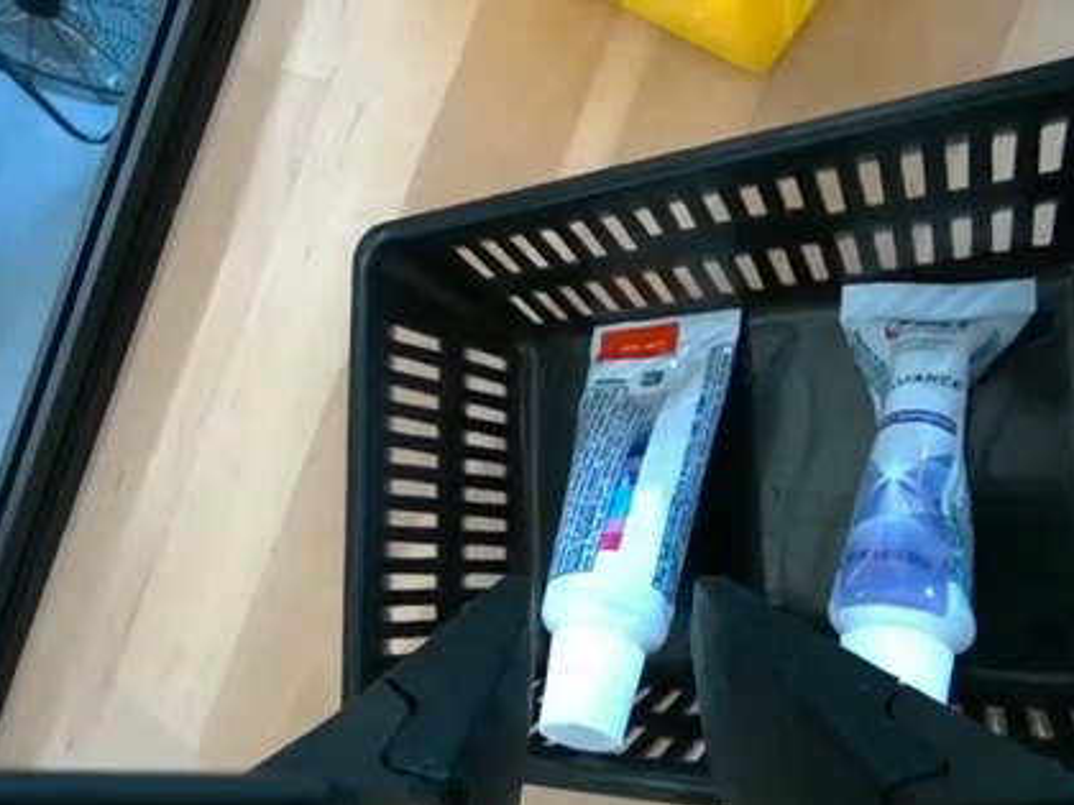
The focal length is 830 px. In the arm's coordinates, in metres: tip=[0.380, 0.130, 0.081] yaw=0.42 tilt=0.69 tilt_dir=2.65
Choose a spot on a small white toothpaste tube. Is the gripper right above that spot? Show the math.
Small white toothpaste tube: at (661, 361)
Going straight down, the gripper lands at: (754, 616)
Gap right in the image ~ -0.016 m
Gap up in the image ~ 0.057 m
Image right, in the arm's axes = (cos(yaw), sin(yaw)) = (cos(0.42), sin(0.42)) = (0.913, 0.408)
Image up, in the arm's axes = (-sin(yaw), cos(yaw)) = (-0.408, 0.913)
Move = gap right * image right + gap up * image up = -0.016 * (0.913, 0.408) + 0.057 * (-0.408, 0.913) = (-0.038, 0.046) m
Target = tip + move = (0.380, 0.130) + (-0.038, 0.046) = (0.342, 0.176) m
Distance to move = sqrt((-0.038)**2 + 0.046**2) = 0.060 m
Lined up (within 0.02 m)? 0.060 >= 0.02, so no
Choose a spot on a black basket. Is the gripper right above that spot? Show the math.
Black basket: at (1070, 175)
Going straight down, the gripper lands at: (754, 616)
Gap right in the image ~ 0.064 m
Gap up in the image ~ 0.072 m
Image right, in the arm's axes = (cos(yaw), sin(yaw)) = (cos(0.42), sin(0.42)) = (0.913, 0.408)
Image up, in the arm's axes = (-sin(yaw), cos(yaw)) = (-0.408, 0.913)
Move = gap right * image right + gap up * image up = 0.064 * (0.913, 0.408) + 0.072 * (-0.408, 0.913) = (0.029, 0.092) m
Target = tip + move = (0.380, 0.130) + (0.029, 0.092) = (0.409, 0.222) m
Distance to move = sqrt(0.029**2 + 0.092**2) = 0.096 m
Lined up (within 0.02 m)? 0.096 >= 0.02, so no
